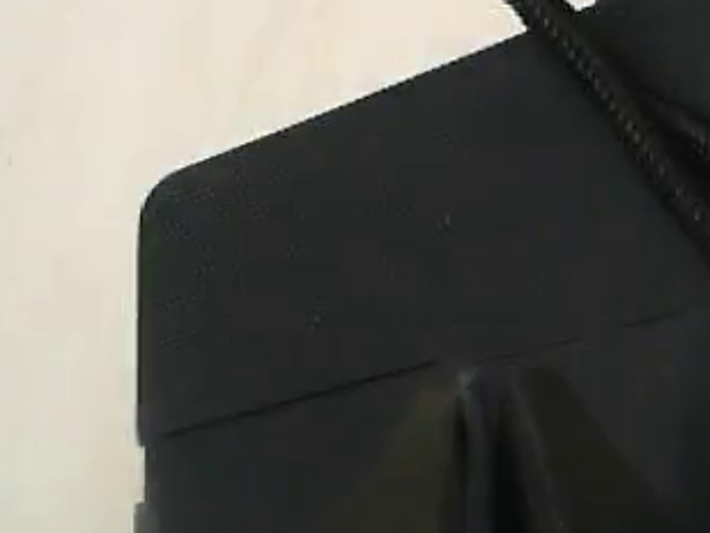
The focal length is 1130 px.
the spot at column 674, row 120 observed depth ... 18 centimeters
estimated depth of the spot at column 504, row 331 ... 19 centimeters
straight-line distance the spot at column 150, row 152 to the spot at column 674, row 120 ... 23 centimeters
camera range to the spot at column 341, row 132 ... 23 centimeters
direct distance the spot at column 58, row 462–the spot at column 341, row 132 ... 20 centimeters
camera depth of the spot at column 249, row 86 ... 36 centimeters
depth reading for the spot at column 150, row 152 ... 38 centimeters
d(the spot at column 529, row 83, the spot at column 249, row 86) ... 17 centimeters
